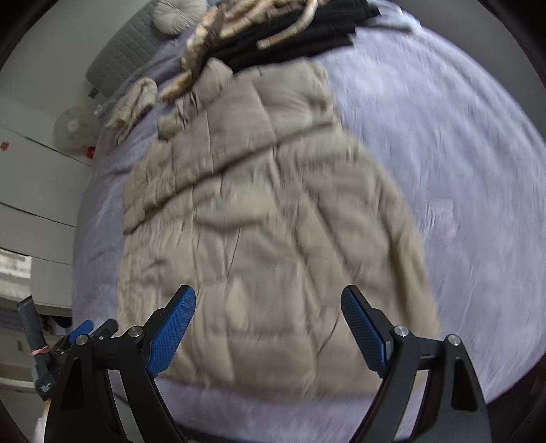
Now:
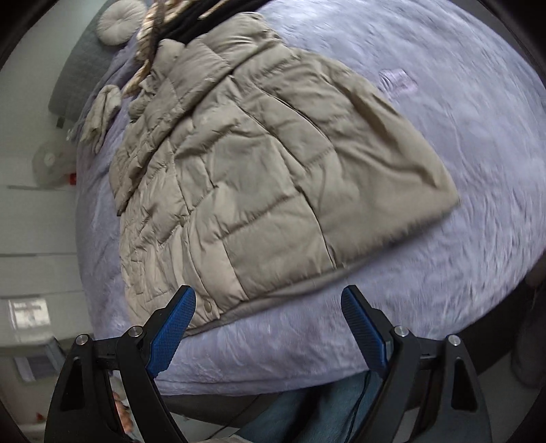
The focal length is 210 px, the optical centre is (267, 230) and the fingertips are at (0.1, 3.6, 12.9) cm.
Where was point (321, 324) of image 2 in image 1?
[293, 423]
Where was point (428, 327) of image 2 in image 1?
out of view
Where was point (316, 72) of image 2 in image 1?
[367, 193]
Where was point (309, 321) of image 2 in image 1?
[284, 418]
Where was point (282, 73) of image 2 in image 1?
[331, 177]
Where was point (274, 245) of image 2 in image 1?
[273, 363]
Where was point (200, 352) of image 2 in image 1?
[182, 399]
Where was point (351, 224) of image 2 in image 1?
[341, 373]
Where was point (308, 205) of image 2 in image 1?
[311, 347]
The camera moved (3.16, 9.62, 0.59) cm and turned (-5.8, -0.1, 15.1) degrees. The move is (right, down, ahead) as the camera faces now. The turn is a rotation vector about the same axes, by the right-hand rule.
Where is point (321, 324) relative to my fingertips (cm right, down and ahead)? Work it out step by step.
Same point in image 1: (293, 423)
Lens distortion: too large to triangulate
Depth by eye ≈ 17.2 cm
Right of the camera ≈ 4.9 cm
Down from the camera ≈ 8.5 cm
From the fingertips = (right, down, depth) − fingertips = (4.9, 8.5, 17.2) − (0.1, 3.6, 12.9) = (4.8, 4.9, 4.3) cm
Between the fingers? no
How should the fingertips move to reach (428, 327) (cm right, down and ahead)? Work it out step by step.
Same point in image 1: out of view, so can't triangulate
Depth by eye ≈ 12.1 cm
Right of the camera ≈ 13.3 cm
Down from the camera ≈ 8.1 cm
From the fingertips = (right, down, depth) − fingertips = (13.3, 8.1, 12.1) − (0.1, 3.6, 12.9) = (13.2, 4.5, -0.8) cm
Between the fingers? no
